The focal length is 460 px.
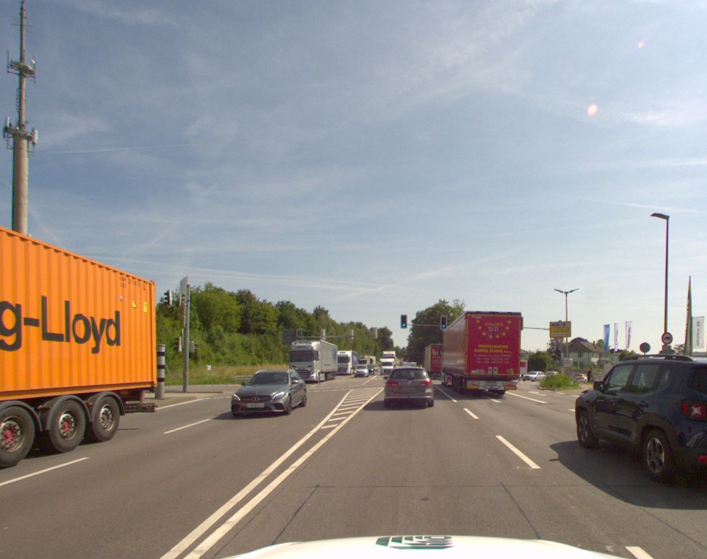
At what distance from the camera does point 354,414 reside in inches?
547

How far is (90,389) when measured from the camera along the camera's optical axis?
1058cm

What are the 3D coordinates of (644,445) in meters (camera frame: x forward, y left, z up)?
(5.62, -3.97, -2.19)

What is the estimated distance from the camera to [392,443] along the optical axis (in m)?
8.50

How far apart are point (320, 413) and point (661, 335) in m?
16.6

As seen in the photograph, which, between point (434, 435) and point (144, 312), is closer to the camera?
point (434, 435)

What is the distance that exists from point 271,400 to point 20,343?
7.51 m

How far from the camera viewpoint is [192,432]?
11773 millimetres

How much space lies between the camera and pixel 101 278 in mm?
11322

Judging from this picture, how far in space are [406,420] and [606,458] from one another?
6.07 metres

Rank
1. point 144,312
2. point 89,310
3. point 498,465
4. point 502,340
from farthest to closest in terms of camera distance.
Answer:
1. point 502,340
2. point 144,312
3. point 89,310
4. point 498,465

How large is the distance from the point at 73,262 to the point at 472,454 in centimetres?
890

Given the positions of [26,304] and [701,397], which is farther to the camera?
[26,304]

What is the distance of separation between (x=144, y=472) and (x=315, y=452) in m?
2.64

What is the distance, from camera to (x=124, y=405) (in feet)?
38.3

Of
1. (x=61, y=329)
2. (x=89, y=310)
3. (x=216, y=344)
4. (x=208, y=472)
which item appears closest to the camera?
(x=208, y=472)

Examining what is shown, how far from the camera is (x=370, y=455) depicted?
739 centimetres

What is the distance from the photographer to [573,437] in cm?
875

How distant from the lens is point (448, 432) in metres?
9.80

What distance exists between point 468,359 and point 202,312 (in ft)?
226

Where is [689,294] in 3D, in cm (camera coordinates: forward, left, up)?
(3390, -2642, -97)

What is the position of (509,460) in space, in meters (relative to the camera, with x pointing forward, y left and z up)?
(6.62, -2.42, -2.74)
